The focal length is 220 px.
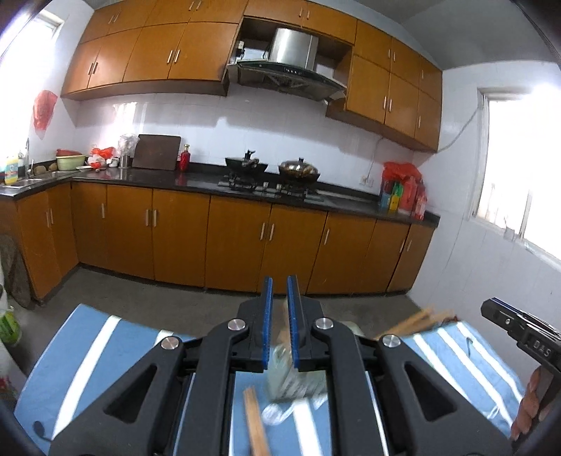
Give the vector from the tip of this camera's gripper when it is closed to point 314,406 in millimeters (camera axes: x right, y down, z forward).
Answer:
(62, 282, 152)

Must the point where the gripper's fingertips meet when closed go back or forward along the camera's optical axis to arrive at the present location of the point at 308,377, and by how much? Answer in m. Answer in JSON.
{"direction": "forward", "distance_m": 0.134}

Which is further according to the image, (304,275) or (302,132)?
(302,132)

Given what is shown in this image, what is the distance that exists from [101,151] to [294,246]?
6.201 feet

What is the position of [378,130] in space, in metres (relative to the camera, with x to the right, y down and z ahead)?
(0.908, -0.893, 1.691)

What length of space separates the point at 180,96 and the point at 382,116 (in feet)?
5.62

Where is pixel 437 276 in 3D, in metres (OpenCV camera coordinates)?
(1.447, 0.447, 1.565)

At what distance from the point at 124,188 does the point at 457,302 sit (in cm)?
265.1

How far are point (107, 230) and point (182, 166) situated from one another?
790 mm

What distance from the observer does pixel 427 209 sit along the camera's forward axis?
179.3 cm

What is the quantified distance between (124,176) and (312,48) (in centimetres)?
170.5

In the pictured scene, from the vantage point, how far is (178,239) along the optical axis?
130.1 centimetres

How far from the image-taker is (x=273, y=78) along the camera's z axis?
4.297 feet

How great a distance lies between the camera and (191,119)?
1563 mm

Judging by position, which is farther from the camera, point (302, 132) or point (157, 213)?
point (302, 132)

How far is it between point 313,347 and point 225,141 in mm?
1847

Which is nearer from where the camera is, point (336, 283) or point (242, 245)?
point (242, 245)

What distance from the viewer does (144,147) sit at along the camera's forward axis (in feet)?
4.91

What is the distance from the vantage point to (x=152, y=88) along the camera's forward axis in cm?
125.2

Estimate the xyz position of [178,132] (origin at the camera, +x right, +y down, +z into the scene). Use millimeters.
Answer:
(-860, -814, 1578)

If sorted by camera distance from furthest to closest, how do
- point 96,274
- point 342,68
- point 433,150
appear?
point 433,150 → point 342,68 → point 96,274

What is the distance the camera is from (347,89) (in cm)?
135.9

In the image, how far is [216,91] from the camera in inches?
55.59

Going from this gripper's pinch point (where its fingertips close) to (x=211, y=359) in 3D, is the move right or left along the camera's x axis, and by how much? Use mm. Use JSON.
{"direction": "left", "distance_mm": 21}

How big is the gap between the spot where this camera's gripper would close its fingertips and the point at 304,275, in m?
1.48

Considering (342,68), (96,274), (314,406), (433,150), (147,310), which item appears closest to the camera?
(314,406)

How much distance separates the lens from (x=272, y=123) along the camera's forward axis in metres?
1.70
